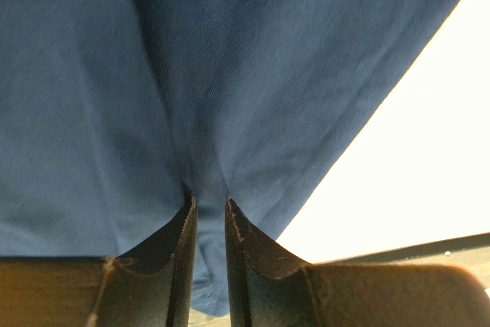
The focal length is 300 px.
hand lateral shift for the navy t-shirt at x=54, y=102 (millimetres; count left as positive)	+55
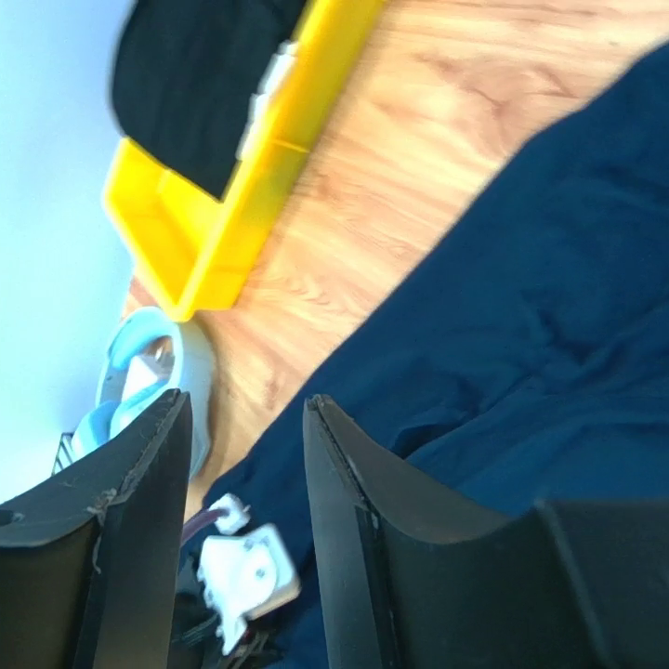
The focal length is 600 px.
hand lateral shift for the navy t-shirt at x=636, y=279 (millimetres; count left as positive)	-202
